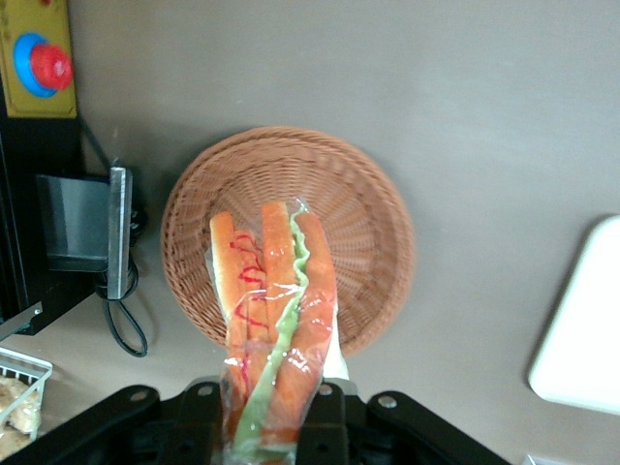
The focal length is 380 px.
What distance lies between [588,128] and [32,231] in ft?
2.022

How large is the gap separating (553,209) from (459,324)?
0.184 m

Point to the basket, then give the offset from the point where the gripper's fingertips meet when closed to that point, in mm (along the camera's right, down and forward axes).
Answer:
(367, 223), offset (78, -70, 290)

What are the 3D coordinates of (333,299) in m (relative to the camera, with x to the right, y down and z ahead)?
(0.008, 0.025, 0.150)

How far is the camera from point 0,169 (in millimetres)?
351

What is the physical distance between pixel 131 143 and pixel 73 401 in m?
0.425

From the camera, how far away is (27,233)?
38.7 cm

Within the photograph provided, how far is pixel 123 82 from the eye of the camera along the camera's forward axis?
43.6 cm

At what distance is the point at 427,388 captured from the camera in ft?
1.764

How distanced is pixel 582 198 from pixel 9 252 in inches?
24.70

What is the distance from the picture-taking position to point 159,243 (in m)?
0.496

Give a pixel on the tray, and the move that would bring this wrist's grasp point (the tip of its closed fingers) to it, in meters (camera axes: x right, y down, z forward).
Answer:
(585, 328), offset (0.368, 0.067, 0.323)

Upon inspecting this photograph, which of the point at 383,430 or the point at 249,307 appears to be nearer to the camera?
the point at 383,430

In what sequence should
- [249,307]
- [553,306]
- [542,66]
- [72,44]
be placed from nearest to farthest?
1. [249,307]
2. [542,66]
3. [72,44]
4. [553,306]

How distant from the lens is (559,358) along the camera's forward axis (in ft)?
1.655

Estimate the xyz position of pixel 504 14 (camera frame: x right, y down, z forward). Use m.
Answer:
(0.200, -0.234, 0.390)

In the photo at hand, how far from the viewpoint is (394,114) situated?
427 mm

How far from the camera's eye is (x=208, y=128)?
446 millimetres

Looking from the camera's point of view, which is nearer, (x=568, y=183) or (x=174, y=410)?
(x=174, y=410)

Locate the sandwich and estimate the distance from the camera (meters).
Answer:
(272, 321), 0.138 meters
